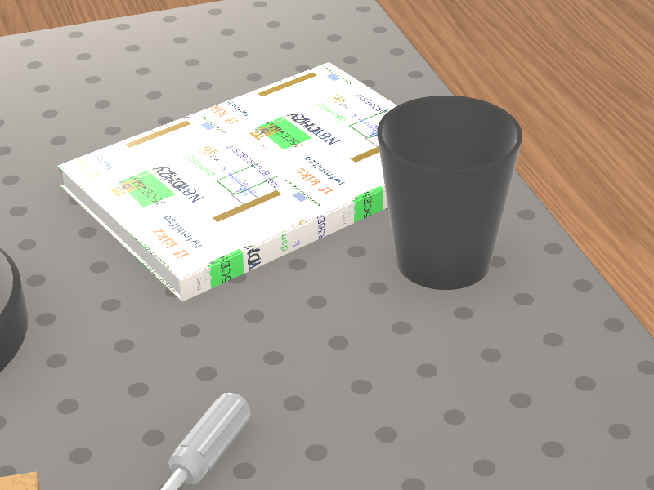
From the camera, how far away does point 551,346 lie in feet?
2.522

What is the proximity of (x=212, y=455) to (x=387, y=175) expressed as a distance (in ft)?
0.666

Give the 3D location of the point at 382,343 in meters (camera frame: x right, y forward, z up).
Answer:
(0.033, 0.774, -0.059)

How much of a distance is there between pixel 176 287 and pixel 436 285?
162 mm

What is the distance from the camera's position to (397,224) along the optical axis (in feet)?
2.614

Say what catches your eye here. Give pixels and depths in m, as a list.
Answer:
- screwdriver (208, 440): 0.684 m

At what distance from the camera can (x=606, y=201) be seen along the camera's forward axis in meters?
2.372

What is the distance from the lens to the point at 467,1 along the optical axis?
9.924 feet

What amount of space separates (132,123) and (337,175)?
185 millimetres

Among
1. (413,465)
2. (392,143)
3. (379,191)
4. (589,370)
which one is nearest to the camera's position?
(413,465)

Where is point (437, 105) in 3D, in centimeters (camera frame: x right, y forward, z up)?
(6.9, 81.3, 8.7)

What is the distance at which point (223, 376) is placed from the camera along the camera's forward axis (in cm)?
75.3

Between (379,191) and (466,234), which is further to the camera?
(379,191)

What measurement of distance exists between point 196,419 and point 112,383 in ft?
0.195

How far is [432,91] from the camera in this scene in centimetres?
100.8

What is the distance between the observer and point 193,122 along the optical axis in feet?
3.095

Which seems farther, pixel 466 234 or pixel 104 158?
pixel 104 158

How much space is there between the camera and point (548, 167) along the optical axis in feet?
8.079
